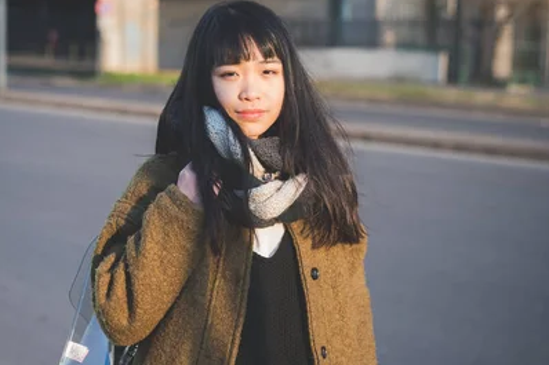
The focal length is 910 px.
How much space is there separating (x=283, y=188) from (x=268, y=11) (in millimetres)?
422

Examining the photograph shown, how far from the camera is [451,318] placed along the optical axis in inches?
236

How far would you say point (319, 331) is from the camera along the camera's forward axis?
6.74ft

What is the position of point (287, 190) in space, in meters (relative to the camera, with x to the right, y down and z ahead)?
(0.03, 0.02, 1.97)

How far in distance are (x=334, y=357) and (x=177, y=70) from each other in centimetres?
3758

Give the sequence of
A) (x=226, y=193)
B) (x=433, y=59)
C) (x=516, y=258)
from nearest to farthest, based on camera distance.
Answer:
(x=226, y=193) < (x=516, y=258) < (x=433, y=59)

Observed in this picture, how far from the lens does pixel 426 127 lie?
18288mm

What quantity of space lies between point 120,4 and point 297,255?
3724 centimetres

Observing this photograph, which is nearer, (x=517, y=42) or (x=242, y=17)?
(x=242, y=17)

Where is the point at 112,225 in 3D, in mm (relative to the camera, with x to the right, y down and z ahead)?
(-372, 98, 2091)

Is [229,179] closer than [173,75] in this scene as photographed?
Yes

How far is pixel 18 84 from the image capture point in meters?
31.3

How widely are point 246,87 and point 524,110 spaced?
21577 millimetres

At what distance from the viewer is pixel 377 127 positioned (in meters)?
16.5

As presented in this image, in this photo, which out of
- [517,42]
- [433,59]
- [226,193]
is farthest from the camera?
[517,42]

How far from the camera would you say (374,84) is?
30.4 m

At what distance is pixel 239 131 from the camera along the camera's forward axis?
6.53 ft

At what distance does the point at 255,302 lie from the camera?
6.72ft

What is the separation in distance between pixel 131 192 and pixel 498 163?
11.7m

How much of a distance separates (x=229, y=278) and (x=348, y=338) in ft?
1.08

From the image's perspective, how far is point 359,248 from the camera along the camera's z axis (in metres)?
2.20

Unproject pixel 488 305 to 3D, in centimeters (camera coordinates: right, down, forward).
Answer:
(146, 84, 634)

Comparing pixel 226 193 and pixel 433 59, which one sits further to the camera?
pixel 433 59
